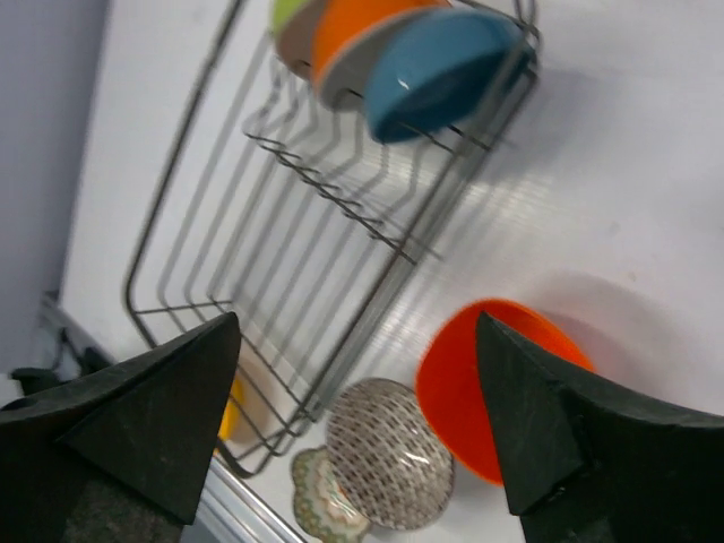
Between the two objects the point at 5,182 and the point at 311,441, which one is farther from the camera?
the point at 5,182

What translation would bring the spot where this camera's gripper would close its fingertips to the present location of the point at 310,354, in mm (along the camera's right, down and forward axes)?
(-57, 70, 313)

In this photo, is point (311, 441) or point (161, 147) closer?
point (311, 441)

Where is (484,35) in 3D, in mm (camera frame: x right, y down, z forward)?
(64, -130, 246)

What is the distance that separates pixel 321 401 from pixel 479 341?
1.104 ft

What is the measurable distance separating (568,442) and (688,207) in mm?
281

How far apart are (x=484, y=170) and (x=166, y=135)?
0.472m

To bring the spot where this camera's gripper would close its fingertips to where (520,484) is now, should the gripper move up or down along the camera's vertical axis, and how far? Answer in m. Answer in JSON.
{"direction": "down", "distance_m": 0.032}

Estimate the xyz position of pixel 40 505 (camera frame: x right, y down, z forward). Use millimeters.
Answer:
(-48, 35, 64)

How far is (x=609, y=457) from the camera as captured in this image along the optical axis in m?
0.065

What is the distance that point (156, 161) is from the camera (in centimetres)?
63.5

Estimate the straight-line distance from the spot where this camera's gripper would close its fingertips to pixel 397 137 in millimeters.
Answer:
212

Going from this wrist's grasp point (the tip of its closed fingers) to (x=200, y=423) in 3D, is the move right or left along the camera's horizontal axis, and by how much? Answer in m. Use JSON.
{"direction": "left", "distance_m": 0.040}

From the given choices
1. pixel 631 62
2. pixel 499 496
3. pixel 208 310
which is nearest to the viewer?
pixel 631 62

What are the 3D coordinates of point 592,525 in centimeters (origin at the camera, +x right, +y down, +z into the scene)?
(3.7, 4.3, 7.4)

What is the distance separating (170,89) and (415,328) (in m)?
0.493

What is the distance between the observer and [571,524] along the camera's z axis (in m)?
0.079

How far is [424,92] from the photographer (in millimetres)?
258

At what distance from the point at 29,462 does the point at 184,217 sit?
579 millimetres

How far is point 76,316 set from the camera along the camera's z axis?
0.779 metres

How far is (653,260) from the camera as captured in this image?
299mm

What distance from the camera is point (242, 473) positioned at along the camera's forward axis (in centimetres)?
38.1

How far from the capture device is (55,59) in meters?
0.726

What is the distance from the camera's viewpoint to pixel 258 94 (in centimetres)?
51.4

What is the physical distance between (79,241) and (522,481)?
0.868 m

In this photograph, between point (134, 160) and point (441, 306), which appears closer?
point (441, 306)

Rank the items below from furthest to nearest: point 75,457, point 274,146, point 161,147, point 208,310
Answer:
point 161,147 → point 208,310 → point 274,146 → point 75,457
